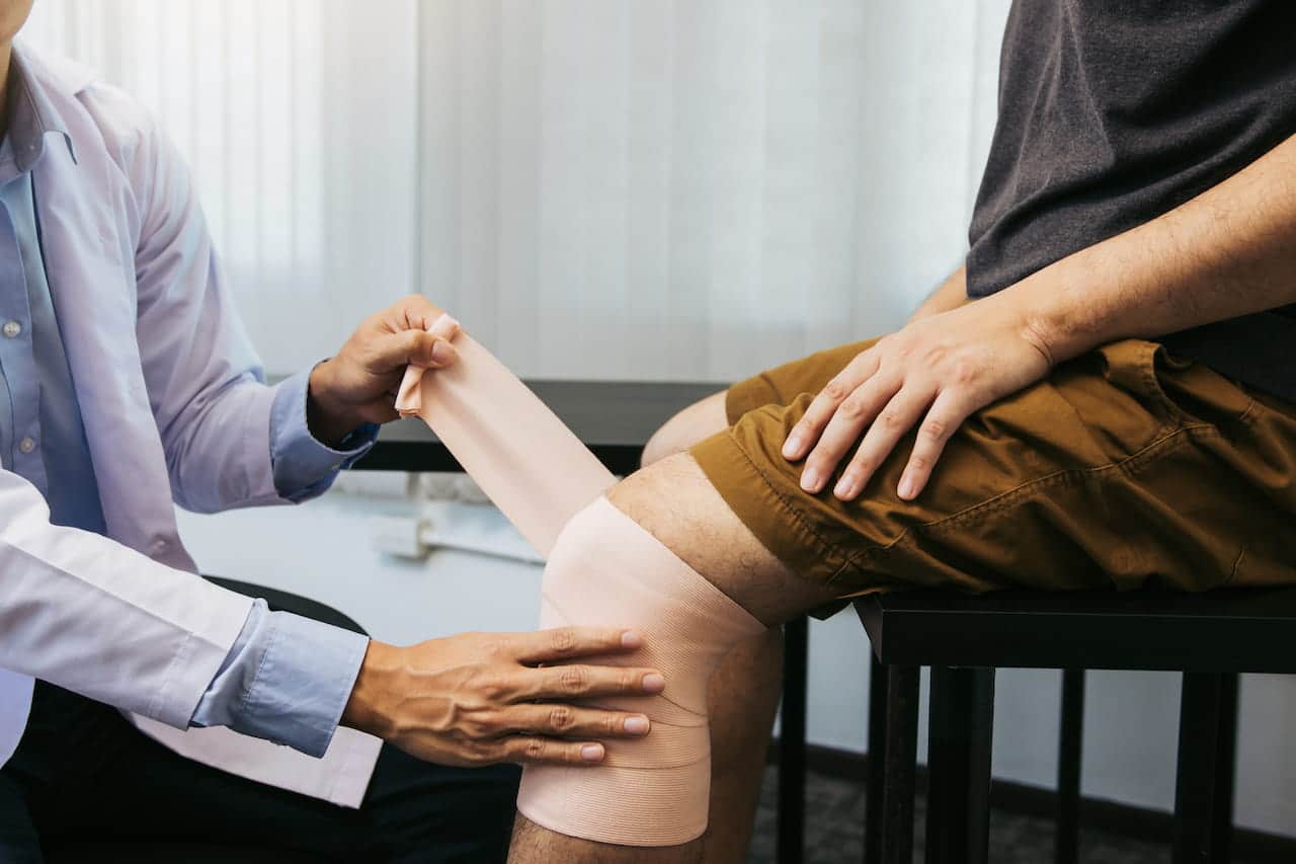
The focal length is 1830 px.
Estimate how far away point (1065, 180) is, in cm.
121.8
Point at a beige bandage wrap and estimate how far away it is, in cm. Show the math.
Pixel: (591, 595)
Opposite edges: (463, 333), (693, 836)
Span in the image = √((693 - 463)² + (836 - 333)²) = 553 px
Real span ≈ 34.1 cm
Depth = focal length · real span / span in the image = 1830 · 34.1 / 553 = 112.8 cm
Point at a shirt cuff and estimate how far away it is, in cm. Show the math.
Pixel: (284, 680)
Opposite edges: (189, 721), (369, 645)
Span in the image = √((369 - 189)² + (721 - 645)²) = 195 px
Real span ≈ 12.3 cm
Depth = focal length · real span / span in the image = 1830 · 12.3 / 195 = 115.4 cm
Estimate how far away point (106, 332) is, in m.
1.368
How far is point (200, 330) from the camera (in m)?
1.572
